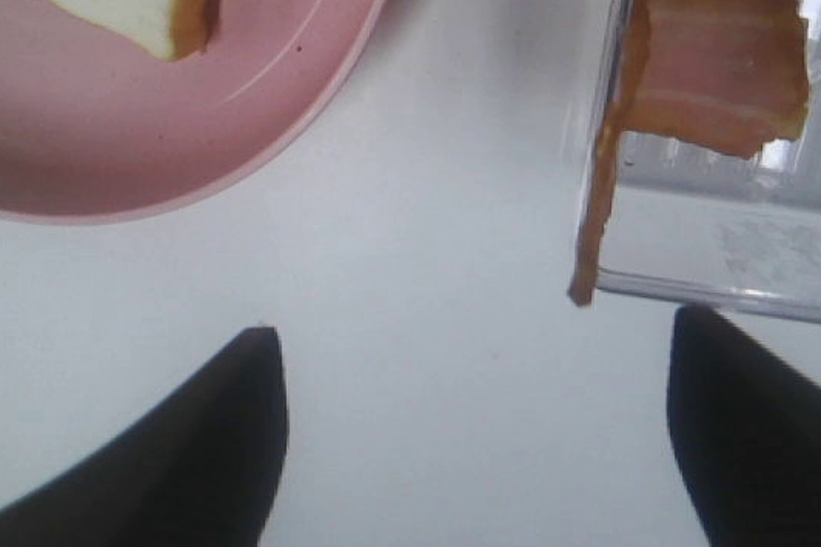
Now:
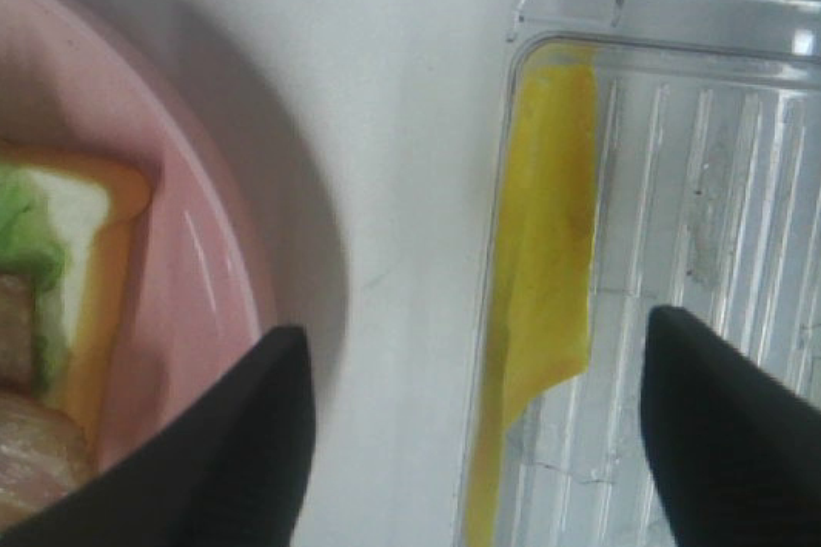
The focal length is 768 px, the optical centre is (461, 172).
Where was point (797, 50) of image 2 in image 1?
out of view
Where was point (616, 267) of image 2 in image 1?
out of view
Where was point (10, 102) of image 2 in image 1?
out of view
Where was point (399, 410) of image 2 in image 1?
out of view
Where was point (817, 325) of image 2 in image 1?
out of view
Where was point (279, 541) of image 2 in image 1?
on the gripper
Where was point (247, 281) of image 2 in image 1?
out of view
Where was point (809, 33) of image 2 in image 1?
out of view
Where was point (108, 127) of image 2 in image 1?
out of view
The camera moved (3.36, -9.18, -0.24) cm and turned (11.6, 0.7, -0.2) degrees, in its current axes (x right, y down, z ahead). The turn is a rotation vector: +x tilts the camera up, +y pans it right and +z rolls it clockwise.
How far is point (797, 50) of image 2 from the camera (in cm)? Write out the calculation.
Same point in image 1: out of view, so can't triangulate
Depth by eye: about 19.1 cm
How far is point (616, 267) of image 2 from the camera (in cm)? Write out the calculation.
Same point in image 1: out of view, so can't triangulate
Depth by eye: about 20.2 cm
